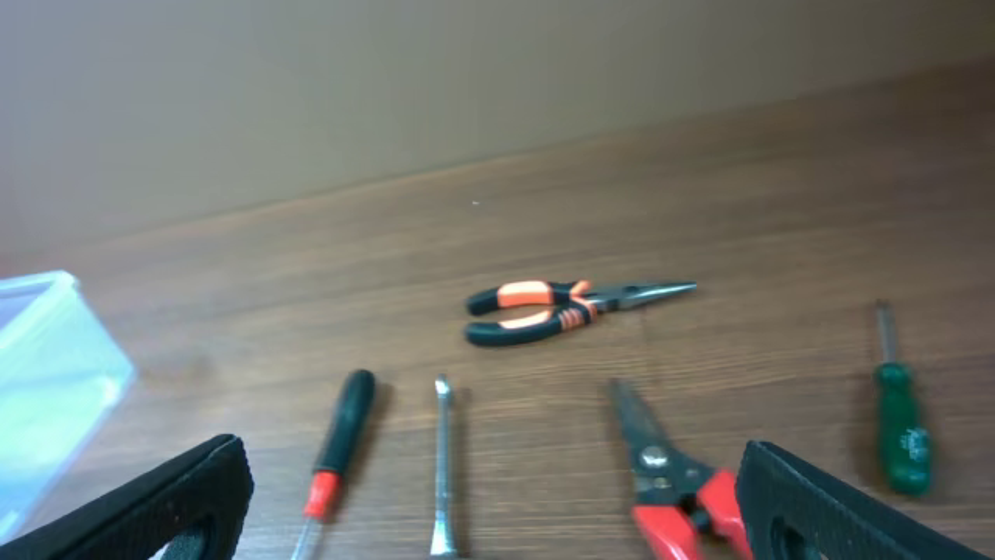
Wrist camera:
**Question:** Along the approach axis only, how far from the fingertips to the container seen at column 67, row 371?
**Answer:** 22.3 centimetres

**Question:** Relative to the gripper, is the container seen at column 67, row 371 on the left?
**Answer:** yes

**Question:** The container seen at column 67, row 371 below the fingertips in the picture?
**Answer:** no

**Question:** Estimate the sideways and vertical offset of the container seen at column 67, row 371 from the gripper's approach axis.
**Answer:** left 30.6 centimetres and down 13.8 centimetres

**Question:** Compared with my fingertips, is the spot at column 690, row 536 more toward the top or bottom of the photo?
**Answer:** bottom

